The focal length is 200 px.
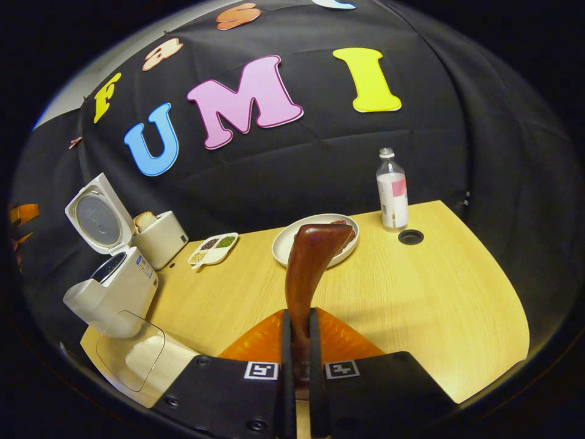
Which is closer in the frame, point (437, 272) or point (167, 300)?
point (437, 272)

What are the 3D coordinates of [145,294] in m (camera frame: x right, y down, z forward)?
(-0.376, 0.212, 0.350)

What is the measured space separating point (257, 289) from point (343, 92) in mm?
613

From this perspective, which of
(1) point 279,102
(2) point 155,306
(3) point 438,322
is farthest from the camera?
(1) point 279,102

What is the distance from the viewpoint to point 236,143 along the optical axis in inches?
22.44

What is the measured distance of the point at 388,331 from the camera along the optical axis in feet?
0.61

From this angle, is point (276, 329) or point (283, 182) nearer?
point (276, 329)

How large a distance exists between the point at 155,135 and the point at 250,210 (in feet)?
1.82

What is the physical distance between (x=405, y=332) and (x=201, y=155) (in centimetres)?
76.3

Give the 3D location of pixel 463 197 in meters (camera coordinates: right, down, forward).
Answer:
(0.628, -0.099, 0.506)

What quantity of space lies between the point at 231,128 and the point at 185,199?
0.39 metres

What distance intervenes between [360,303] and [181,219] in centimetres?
81.0

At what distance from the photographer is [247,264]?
44.9cm

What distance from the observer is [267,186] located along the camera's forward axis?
635 mm

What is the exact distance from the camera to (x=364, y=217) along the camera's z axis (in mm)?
473

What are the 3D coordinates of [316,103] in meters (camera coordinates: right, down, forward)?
(0.066, -0.379, 0.465)

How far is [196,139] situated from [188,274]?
50.8cm

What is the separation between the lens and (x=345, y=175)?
570 mm

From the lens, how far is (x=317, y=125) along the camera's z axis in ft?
1.65

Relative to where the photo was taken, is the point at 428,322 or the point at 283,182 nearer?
the point at 428,322

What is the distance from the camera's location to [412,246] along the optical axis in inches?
12.34

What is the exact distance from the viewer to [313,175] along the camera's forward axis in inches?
23.17

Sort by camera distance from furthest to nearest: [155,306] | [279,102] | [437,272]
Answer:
[279,102]
[155,306]
[437,272]
